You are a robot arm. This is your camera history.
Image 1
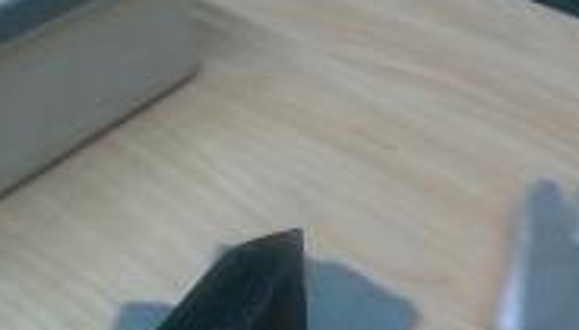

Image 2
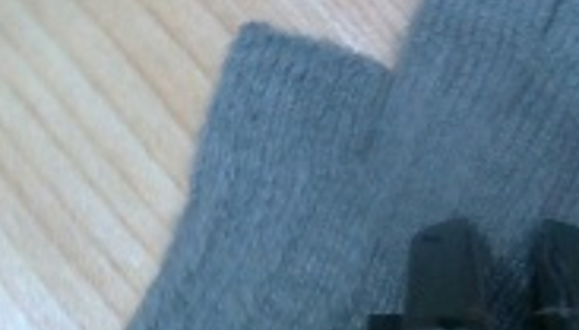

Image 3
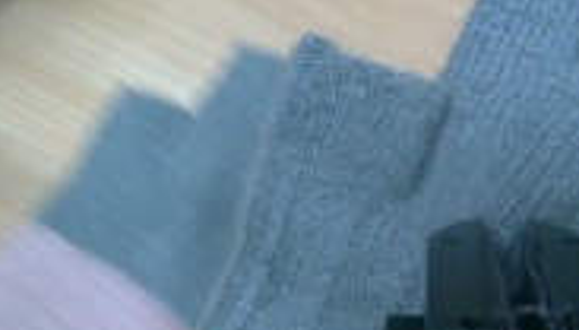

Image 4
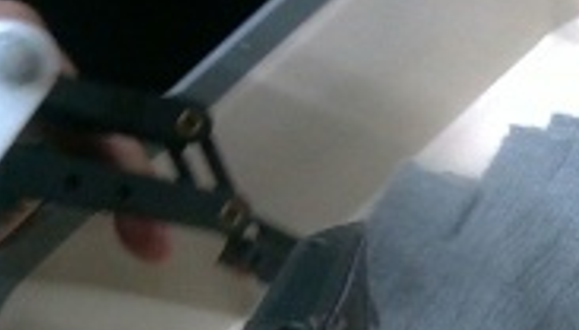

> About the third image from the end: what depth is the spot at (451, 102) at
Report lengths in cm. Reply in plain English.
The depth of the spot at (451, 102) is 10.2 cm.
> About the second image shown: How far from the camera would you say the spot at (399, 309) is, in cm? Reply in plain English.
The scene depth at the spot at (399, 309) is 9.0 cm.
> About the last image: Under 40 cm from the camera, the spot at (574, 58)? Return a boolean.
true
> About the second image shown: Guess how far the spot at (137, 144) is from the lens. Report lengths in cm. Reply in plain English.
The camera's distance to the spot at (137, 144) comes out to 13.6 cm.
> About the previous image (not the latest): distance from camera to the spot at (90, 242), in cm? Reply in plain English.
The image puts the spot at (90, 242) at a depth of 24.2 cm.
